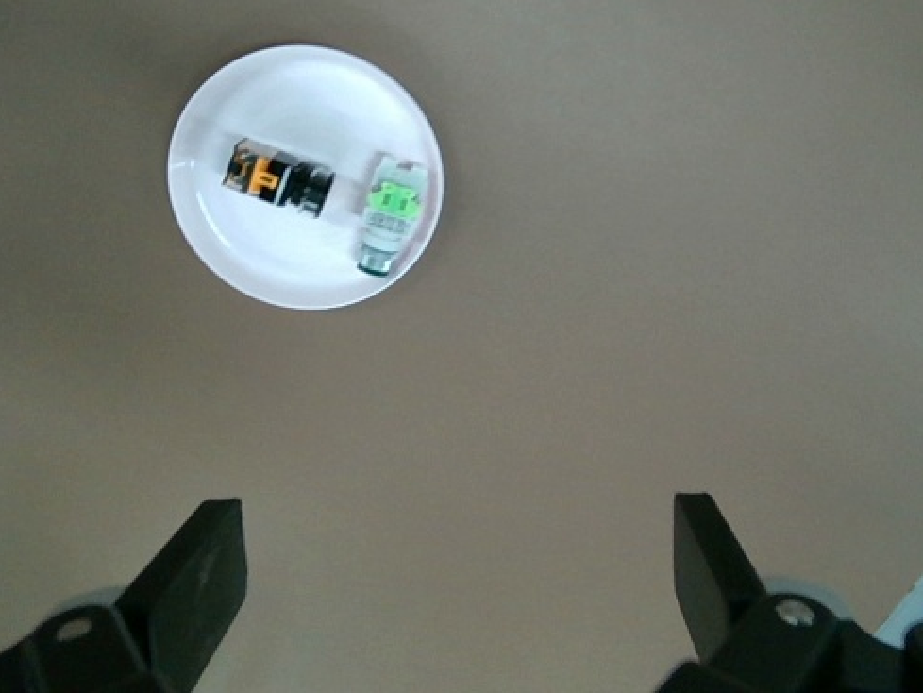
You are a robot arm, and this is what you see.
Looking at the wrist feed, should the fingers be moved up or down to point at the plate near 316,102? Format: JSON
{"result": "up"}
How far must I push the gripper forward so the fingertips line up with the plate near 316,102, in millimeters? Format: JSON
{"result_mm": 348}
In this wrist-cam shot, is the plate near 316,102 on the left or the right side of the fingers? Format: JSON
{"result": "left"}
